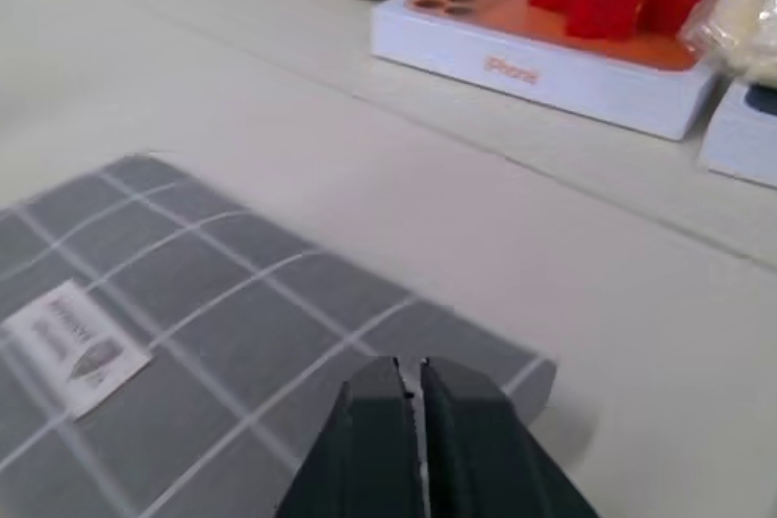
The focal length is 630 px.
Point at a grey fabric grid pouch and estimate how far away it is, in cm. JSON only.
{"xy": [139, 504], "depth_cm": 14.4}
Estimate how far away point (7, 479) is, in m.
0.15
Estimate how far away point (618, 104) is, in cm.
30.8
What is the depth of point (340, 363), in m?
0.17
